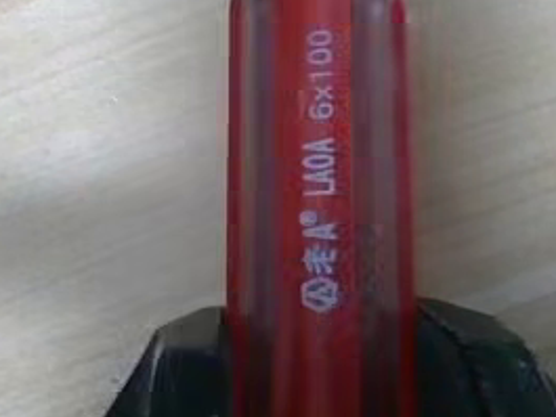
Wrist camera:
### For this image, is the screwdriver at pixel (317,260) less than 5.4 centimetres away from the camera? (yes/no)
no

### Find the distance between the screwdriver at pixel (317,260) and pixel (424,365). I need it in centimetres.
1.7

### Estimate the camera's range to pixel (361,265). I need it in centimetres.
9.4

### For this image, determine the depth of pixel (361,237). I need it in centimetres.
9.4

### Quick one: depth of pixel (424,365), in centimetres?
9.3

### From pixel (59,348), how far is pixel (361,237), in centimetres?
5.0

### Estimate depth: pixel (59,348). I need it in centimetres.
11.8

